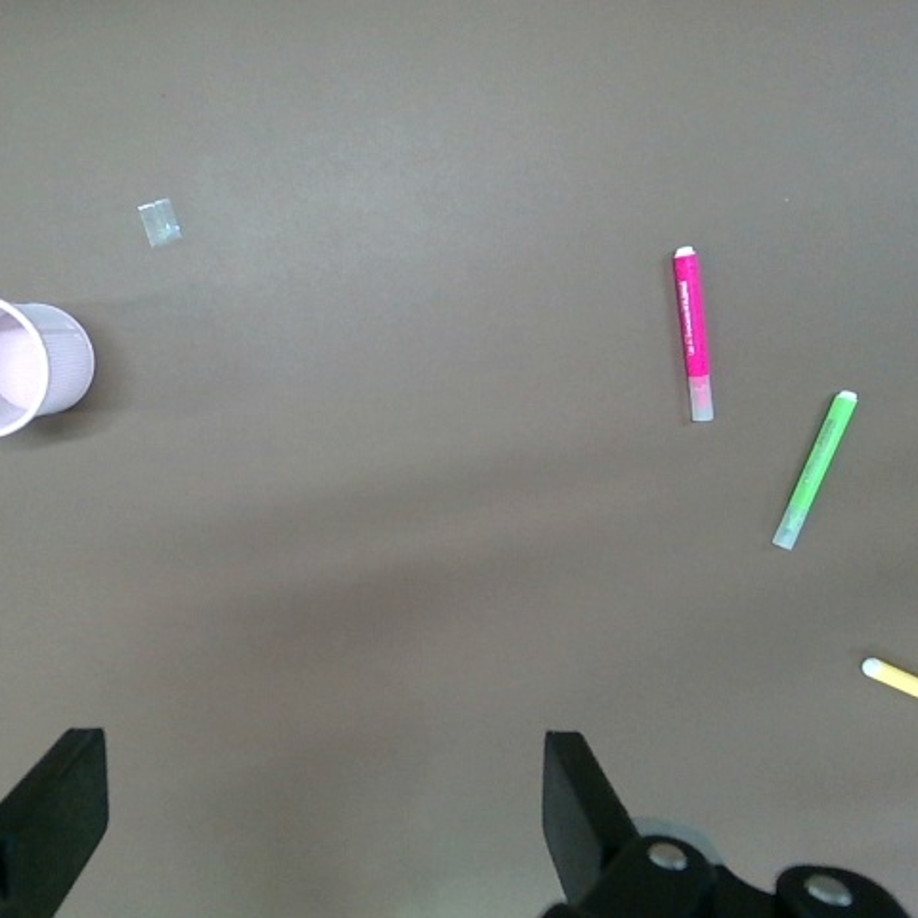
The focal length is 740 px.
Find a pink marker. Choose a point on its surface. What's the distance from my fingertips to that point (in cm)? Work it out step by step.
Where the fingertips would meet: pixel (328, 747), depth ≈ 16.4 cm
Pink marker: pixel (685, 257), depth ≈ 53.4 cm
Ahead = object depth - fingertip depth = 53.4 - 16.4 = 37.0 cm
Right of the fingertips ≈ 23.5 cm
Down from the fingertips ≈ -21.4 cm
Distance = sqrt(ahead^2 + right^2 + down^2) = sqrt(37.0^2 + 23.5^2 + (-21.4)^2) = 48.8 cm
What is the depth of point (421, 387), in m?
0.555
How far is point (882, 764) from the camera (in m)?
0.626
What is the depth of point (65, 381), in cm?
50.0
